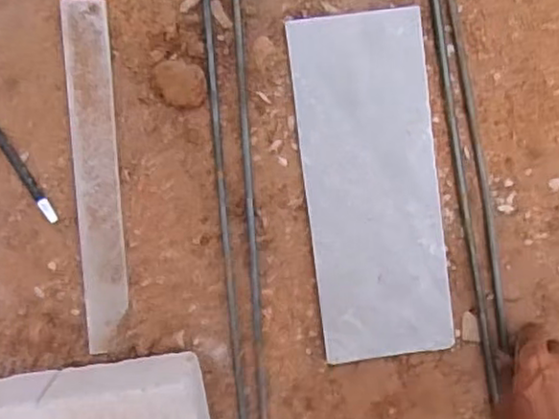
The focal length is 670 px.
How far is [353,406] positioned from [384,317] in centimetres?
9.2

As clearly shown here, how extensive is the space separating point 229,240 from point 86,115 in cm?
16.5

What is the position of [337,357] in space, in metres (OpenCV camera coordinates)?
(0.053, 0.134, 0.606)

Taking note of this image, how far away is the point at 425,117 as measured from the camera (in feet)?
1.946

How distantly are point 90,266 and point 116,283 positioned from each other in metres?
0.028

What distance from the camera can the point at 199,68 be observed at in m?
0.580

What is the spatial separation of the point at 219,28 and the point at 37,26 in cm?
15.8

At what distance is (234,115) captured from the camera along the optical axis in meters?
0.591

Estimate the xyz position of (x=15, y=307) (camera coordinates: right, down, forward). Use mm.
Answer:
(-241, 90, 612)

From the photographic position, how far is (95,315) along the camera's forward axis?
605mm

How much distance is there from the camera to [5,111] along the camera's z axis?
1.928 ft

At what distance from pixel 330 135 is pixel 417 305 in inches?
6.76

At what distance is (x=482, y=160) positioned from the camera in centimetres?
60.2

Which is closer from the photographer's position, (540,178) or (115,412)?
(115,412)

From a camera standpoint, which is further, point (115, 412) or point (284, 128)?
point (284, 128)

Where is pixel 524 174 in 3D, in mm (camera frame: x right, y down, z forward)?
(220, -32, 603)

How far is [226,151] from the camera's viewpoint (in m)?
0.595

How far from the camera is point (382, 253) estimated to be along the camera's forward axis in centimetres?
60.2

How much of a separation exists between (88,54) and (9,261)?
200 millimetres

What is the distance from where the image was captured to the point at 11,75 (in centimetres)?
58.7

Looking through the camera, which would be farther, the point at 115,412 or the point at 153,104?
the point at 153,104
